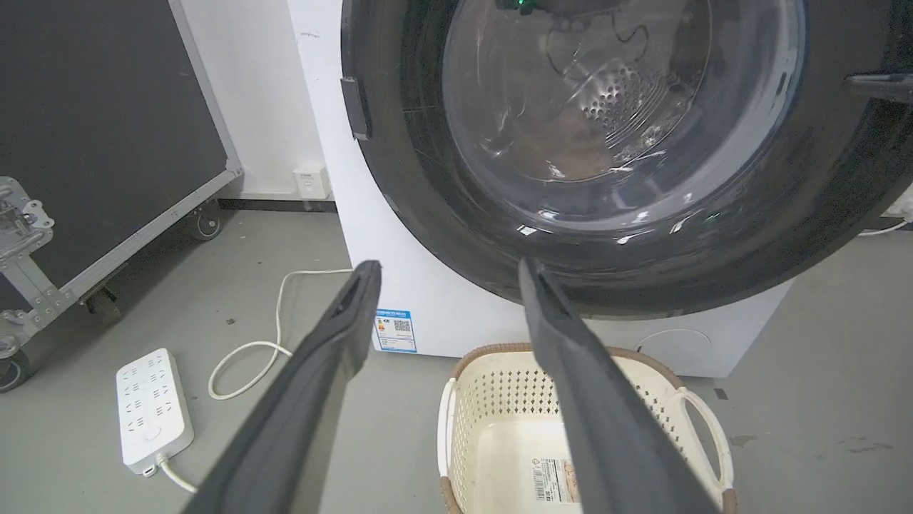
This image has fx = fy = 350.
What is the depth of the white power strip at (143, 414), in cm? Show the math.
Actual size ≈ 11.2 cm
Edges: (119, 421), (185, 404)
Apparent size = √((185 - 119)² + (421 - 404)²) = 68 px
Distance from the camera = focal length × actual size / apparent size = 350 × 11.2 / 68 = 57.6 cm
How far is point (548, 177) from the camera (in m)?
0.441
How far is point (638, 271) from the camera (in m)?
0.399
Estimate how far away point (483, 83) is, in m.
0.384
